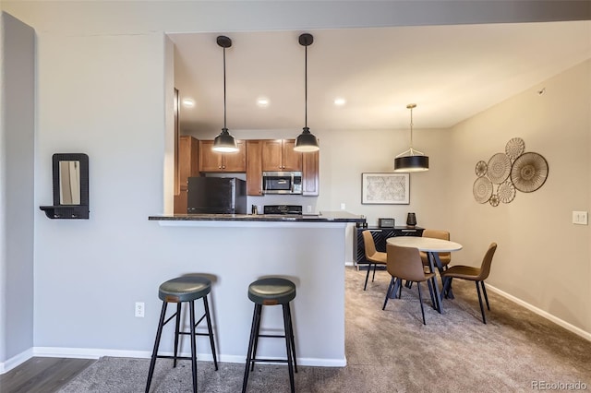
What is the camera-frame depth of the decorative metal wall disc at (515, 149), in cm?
290.8
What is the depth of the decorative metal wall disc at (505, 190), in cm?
303.1
